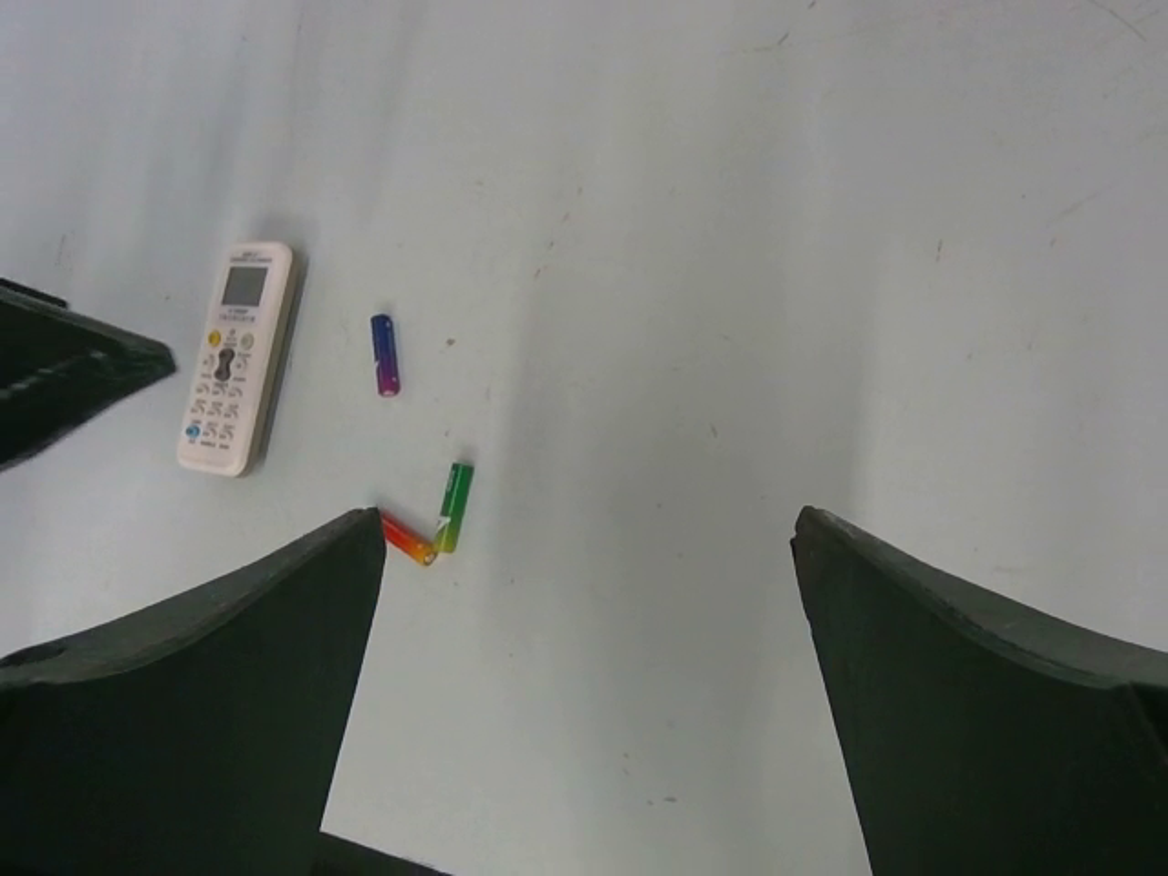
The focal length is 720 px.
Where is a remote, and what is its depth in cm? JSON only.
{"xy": [225, 415], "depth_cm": 37.9}
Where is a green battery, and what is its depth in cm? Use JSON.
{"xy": [460, 479], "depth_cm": 34.1}
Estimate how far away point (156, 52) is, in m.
0.49
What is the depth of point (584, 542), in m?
0.32
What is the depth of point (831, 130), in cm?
30.8
